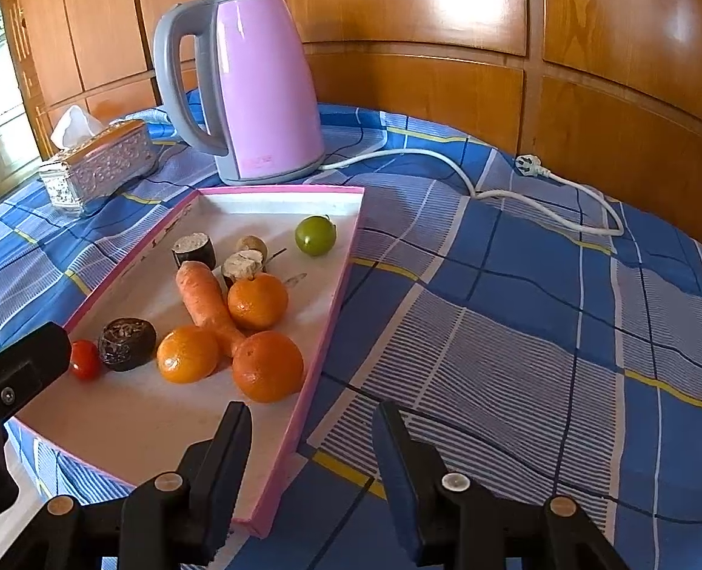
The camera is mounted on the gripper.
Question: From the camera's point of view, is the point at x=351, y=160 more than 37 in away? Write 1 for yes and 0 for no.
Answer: 0

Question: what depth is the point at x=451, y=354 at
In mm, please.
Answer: 231 mm

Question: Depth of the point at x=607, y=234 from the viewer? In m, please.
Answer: 0.314 m

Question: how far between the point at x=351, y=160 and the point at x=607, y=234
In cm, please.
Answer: 31.2 cm

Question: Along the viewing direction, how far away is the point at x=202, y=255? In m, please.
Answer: 0.284 m

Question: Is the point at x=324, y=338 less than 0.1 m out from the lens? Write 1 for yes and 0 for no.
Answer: 0

